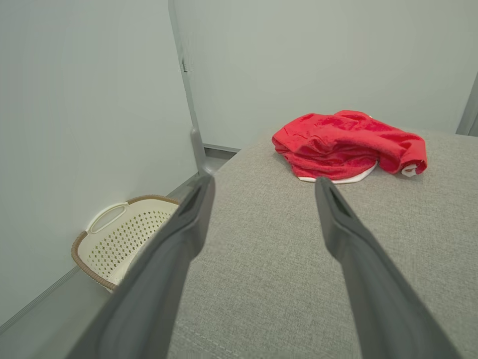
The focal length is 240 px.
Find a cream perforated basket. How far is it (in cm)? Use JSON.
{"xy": [105, 247], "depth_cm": 61.9}
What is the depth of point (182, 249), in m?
0.075
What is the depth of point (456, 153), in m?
0.369
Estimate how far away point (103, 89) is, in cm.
54.6
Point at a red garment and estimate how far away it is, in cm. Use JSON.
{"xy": [331, 146], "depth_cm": 31.1}
